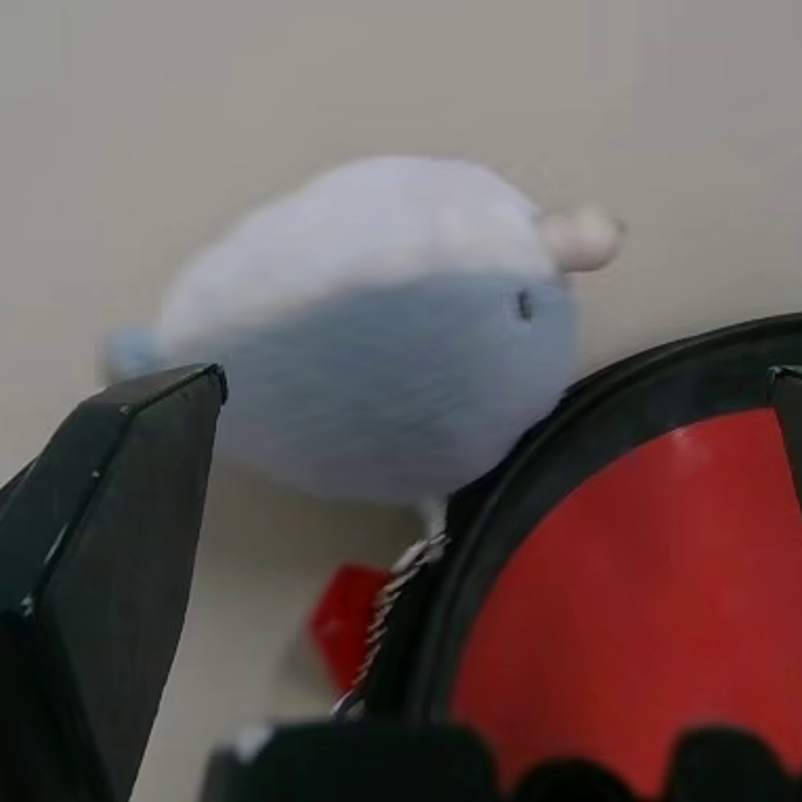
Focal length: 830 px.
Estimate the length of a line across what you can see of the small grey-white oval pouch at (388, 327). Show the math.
Real size: about 7.5 cm
Opposite edges: (200, 253), (562, 395)
Size in pixels = sqrt((562 - 200)^2 + (395 - 253)^2) = 389 px
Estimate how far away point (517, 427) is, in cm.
15.9
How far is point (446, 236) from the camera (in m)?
0.14
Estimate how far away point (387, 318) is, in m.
0.14
